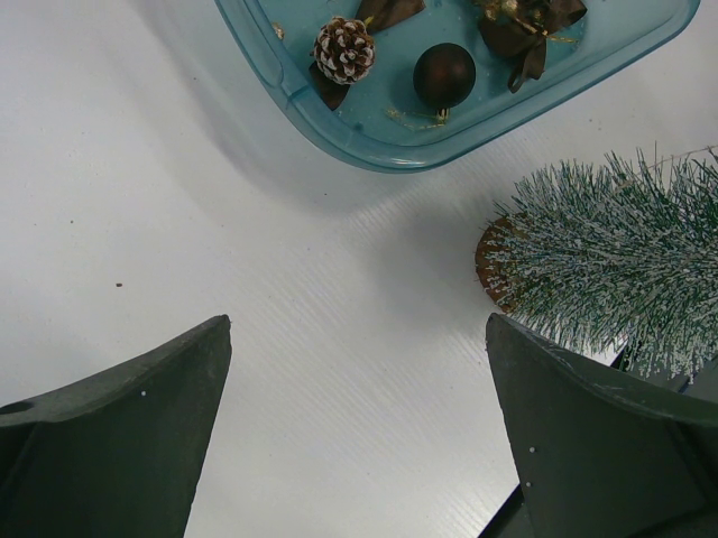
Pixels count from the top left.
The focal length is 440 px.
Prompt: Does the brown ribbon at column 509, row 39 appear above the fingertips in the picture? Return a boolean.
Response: True

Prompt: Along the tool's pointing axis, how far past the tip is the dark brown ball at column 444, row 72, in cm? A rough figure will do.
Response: 24 centimetres

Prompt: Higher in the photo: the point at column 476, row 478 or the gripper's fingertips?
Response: The gripper's fingertips

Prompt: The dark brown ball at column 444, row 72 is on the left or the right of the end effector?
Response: Right

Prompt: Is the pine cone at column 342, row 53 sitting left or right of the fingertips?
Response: Left

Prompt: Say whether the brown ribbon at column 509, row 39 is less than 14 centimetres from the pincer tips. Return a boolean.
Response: False

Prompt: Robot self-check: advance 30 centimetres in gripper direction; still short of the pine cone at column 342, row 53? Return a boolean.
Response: False

